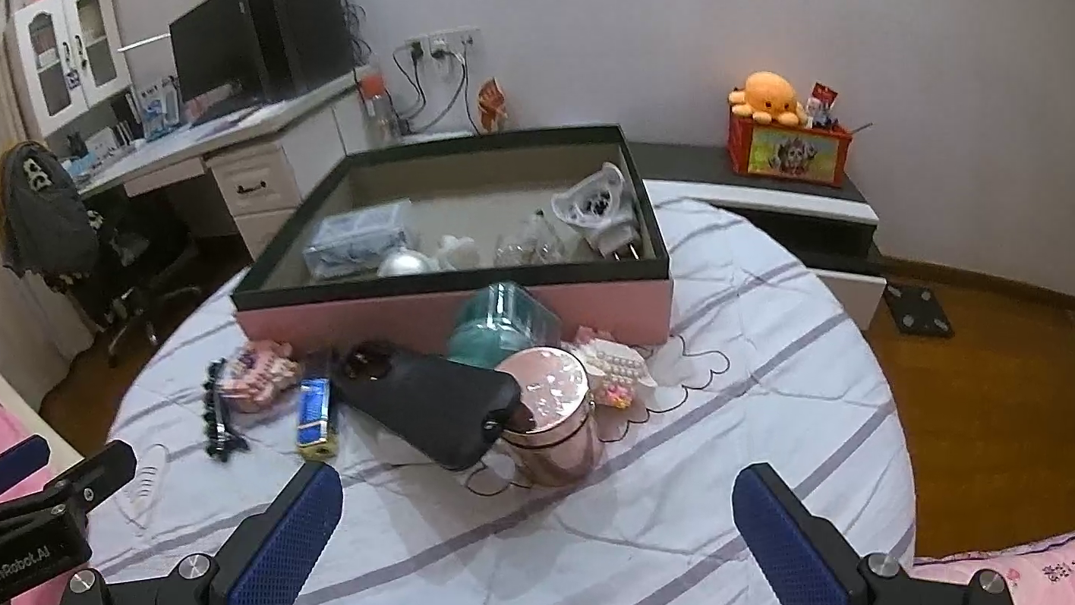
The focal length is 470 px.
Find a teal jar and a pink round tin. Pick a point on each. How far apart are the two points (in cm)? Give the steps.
Teal jar: at (501, 326), depth ≈ 23.6 cm
Pink round tin: at (550, 414), depth ≈ 18.5 cm
Gap in the image plane ≈ 4.2 cm
Depth gap = 23.6 - 18.5 = 5.1 cm
Straight-line distance = √(gap in the image plane² + depth gap²) = √(4.2² + 5.1²) = 6.6 cm
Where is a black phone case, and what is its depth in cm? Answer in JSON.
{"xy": [428, 404], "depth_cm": 19.6}
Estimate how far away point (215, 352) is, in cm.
31.2
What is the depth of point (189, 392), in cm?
28.1
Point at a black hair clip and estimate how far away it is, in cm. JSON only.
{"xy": [217, 414], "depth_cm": 25.2}
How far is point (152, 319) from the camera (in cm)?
154.0
